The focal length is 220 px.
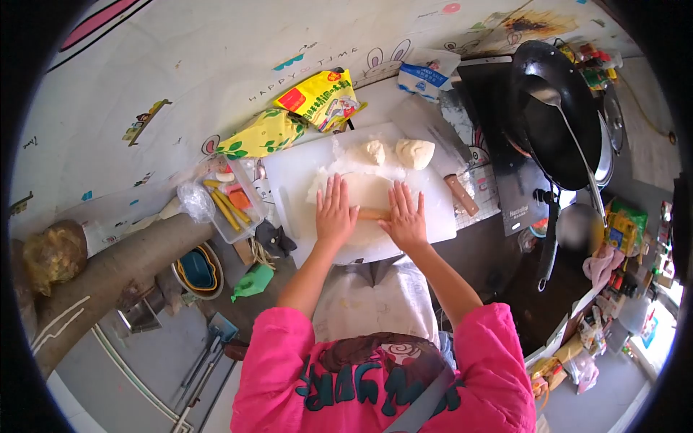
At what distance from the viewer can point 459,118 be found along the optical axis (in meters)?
0.461

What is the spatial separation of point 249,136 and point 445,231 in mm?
492

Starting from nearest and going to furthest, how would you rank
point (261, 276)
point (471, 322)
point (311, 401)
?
1. point (311, 401)
2. point (471, 322)
3. point (261, 276)

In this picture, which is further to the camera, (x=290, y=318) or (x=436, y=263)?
(x=436, y=263)

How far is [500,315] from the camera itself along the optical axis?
0.270m

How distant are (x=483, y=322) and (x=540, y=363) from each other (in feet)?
3.928

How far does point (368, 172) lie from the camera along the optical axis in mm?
506

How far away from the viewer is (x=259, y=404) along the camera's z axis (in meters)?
0.173

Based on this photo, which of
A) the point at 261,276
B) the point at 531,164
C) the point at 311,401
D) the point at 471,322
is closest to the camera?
the point at 311,401

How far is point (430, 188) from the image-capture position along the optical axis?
0.508 metres

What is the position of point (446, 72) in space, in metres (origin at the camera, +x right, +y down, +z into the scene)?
(0.211, -0.340, 0.362)

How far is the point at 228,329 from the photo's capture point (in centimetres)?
147.4

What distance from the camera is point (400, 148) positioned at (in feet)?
1.502

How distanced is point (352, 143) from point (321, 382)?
0.472m

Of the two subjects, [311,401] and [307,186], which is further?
[307,186]

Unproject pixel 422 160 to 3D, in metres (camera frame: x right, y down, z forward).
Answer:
(0.160, -0.150, 0.455)

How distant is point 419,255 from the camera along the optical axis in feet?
1.453

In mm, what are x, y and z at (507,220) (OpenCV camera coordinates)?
(387, -20, 449)

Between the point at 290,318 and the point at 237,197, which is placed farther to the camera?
the point at 237,197

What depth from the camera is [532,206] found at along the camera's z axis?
17.21 inches

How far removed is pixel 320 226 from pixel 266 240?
0.174 metres

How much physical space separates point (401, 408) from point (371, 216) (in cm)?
39.7

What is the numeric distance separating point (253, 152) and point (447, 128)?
1.451 feet
